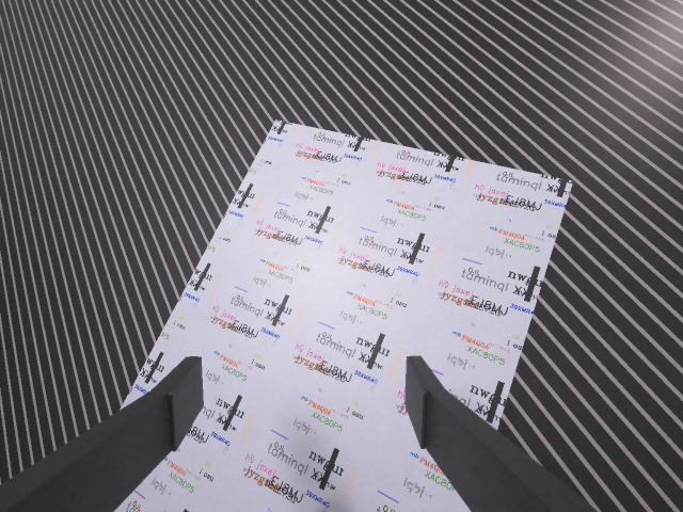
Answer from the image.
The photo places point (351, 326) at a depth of 22.4 cm.
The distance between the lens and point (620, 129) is 22.4 cm.
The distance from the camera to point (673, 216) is 20.0 cm.
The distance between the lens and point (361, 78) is 28.9 cm.
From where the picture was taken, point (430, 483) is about 18.7 cm away.
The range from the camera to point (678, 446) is 16.8 cm.
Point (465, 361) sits 20.2 cm from the camera.
